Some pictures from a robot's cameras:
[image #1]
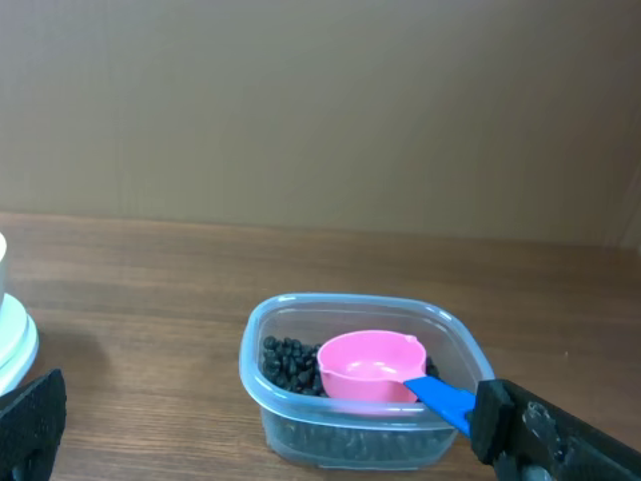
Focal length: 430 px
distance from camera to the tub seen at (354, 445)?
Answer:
26.6 centimeters
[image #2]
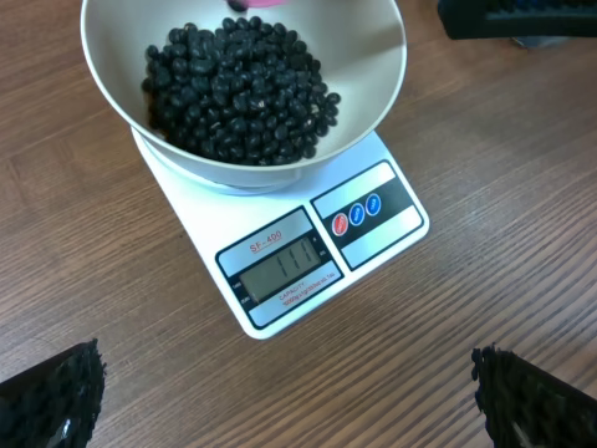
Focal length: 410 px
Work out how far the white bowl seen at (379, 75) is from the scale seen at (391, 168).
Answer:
7.6 centimeters
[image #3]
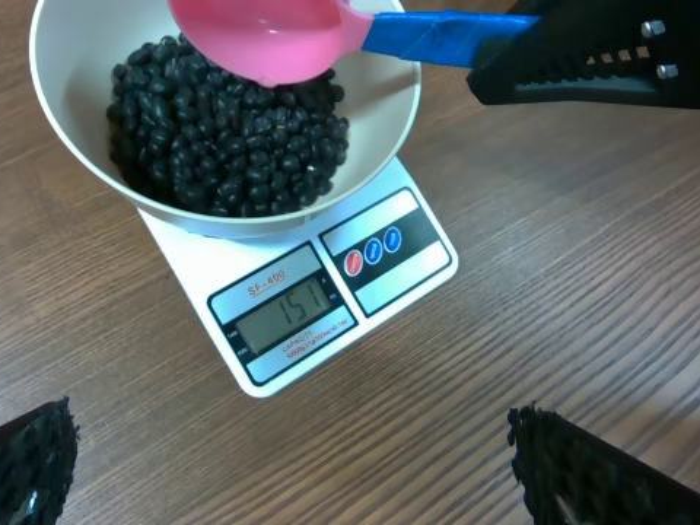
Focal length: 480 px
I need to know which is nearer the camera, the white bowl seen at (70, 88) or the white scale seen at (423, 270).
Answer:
the white bowl
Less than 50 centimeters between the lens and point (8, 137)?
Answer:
yep
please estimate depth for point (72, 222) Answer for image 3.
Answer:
26.1 centimeters
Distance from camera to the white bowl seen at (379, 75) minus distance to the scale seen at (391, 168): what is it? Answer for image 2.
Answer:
-5.6 centimeters
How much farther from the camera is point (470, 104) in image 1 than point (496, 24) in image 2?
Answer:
42.6 centimeters
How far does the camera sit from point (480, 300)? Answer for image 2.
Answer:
29.8 centimeters
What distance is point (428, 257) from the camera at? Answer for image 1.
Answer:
59.4 centimeters
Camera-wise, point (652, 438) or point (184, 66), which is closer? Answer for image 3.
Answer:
point (184, 66)
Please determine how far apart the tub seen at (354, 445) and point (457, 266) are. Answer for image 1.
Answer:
36.0 centimeters
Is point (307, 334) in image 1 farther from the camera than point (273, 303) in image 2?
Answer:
yep
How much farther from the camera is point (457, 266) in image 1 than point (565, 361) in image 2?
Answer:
28.2 centimeters
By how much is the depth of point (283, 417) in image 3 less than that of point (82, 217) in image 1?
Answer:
33.4 centimeters
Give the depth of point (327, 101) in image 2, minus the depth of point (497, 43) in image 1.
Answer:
-28.2 centimeters
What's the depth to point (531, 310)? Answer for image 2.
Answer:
30.3 centimeters
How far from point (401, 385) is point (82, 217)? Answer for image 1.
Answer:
52.7 centimeters
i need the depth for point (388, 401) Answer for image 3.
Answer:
27.9 centimeters
